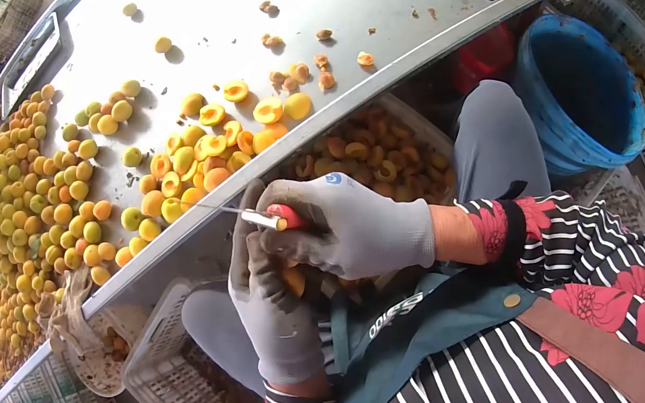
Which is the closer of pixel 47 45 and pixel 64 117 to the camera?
pixel 64 117

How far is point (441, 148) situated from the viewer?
61.0 centimetres

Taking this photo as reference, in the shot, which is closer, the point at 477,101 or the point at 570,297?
the point at 570,297

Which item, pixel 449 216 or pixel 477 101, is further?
pixel 477 101

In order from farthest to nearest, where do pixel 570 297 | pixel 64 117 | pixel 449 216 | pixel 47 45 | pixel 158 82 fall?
1. pixel 47 45
2. pixel 64 117
3. pixel 158 82
4. pixel 449 216
5. pixel 570 297

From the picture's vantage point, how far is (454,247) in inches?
10.12

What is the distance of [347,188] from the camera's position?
24.4 centimetres

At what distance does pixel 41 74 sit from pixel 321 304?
1.049m

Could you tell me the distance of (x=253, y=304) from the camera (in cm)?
25.1

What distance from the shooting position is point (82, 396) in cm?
81.0

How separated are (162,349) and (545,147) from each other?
3.501ft

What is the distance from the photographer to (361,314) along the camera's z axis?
49.3 centimetres

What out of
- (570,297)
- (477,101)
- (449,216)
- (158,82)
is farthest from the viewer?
(158,82)

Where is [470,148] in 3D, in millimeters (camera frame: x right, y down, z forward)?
(193, -72, 397)

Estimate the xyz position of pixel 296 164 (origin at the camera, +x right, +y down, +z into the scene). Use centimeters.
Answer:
(-4.9, -7.3, 63.5)

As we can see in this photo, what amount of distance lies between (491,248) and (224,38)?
558 millimetres

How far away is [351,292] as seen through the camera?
1.843 feet

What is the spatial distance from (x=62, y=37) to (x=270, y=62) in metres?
0.794

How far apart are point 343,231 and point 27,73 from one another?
127.5 cm

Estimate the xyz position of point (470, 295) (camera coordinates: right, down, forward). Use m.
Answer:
(0.138, 0.082, 0.272)

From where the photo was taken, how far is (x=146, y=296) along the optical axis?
38.52 inches

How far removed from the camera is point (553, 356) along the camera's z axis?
0.162 meters

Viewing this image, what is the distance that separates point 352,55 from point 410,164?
24.7cm
